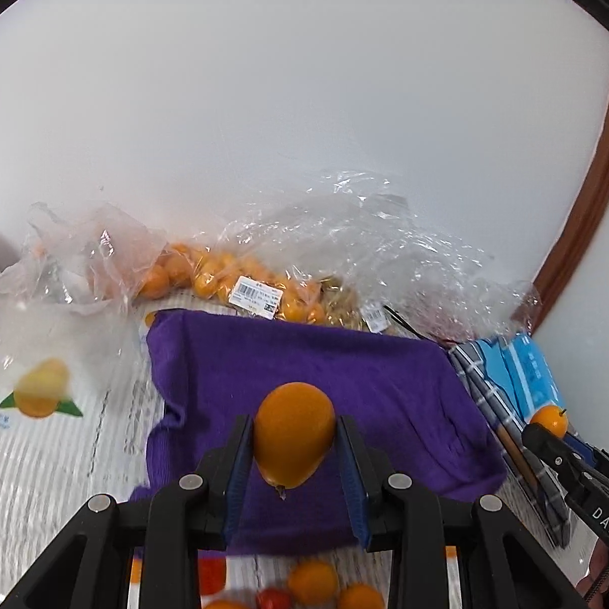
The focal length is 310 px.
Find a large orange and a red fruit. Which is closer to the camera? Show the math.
Large orange: at (294, 421), depth ≈ 10.9 cm
Red fruit: at (275, 602), depth ≈ 14.3 cm
Comparison: 10.9 < 14.3
Closer to the camera: large orange
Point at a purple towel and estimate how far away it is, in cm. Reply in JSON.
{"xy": [213, 367], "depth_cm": 28.6}
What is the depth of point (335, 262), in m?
0.412
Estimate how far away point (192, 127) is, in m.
0.300
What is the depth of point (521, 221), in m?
0.454
